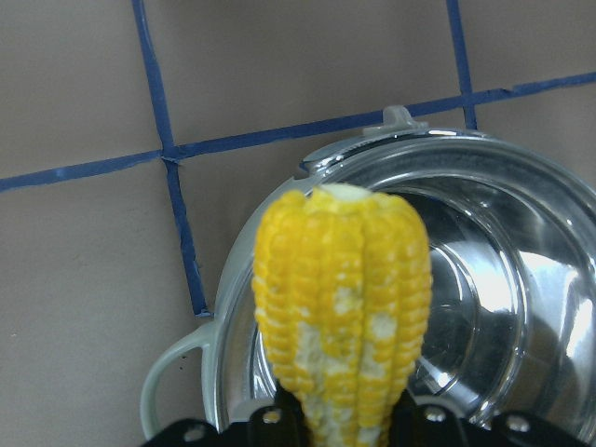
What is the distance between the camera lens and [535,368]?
11.54 inches

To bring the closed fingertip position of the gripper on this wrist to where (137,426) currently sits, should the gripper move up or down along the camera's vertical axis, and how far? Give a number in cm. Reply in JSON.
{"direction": "down", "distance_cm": 9.9}

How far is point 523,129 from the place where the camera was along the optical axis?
0.360m

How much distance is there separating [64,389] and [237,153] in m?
0.222

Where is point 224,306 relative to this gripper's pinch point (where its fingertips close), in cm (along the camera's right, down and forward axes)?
(-4.8, -1.9, 4.4)

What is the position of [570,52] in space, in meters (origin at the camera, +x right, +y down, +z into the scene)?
(0.227, -0.145, 0.361)

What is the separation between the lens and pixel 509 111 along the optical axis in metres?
0.357

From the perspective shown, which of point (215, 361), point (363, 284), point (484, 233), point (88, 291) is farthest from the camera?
point (88, 291)

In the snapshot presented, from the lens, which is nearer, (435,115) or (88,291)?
(88,291)

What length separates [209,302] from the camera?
33.5cm

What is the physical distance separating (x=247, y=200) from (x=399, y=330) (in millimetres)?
241

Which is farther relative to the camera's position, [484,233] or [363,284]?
[484,233]

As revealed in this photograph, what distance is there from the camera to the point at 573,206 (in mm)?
235

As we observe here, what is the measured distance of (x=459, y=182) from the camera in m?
0.246

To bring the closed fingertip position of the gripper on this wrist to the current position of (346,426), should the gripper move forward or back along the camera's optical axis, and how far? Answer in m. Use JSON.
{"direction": "back", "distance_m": 0.047}

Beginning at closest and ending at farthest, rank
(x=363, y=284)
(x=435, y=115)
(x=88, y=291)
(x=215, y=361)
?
1. (x=363, y=284)
2. (x=215, y=361)
3. (x=88, y=291)
4. (x=435, y=115)

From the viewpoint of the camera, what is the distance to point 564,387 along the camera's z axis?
10.73 inches

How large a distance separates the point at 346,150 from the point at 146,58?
0.612 ft

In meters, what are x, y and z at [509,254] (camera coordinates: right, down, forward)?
(0.142, 0.020, 0.293)

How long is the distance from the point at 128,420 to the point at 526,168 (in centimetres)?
32.8

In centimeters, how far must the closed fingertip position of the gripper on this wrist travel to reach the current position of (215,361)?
7.0

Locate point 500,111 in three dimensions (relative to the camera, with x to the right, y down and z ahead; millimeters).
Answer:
(165, -94, 356)

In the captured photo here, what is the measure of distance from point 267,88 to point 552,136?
24.2cm

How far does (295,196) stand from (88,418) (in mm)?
313

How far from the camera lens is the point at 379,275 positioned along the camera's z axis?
0.330ft

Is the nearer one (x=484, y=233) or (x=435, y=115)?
(x=484, y=233)

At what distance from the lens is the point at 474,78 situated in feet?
1.153
